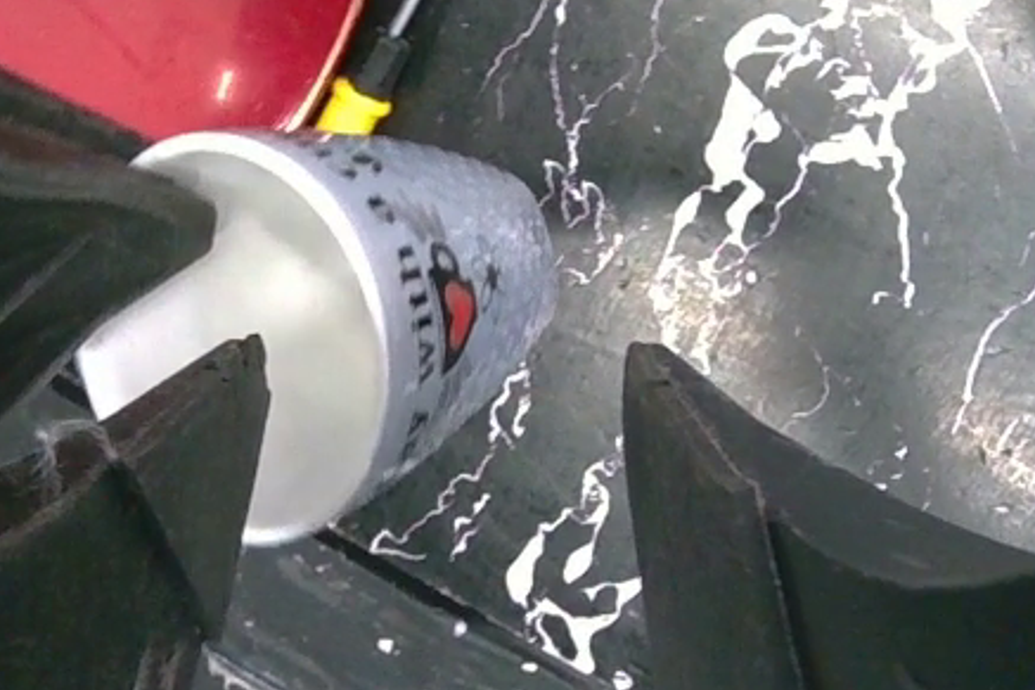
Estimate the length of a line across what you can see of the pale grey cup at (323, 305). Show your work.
Actual span ≈ 7.1 cm
Endpoints: (252, 543), (373, 138)
Span in the image = sqrt((373 - 252)^2 + (543 - 138)^2) = 423 px
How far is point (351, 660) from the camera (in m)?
0.368
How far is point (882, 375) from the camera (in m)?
0.296
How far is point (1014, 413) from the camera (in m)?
0.287
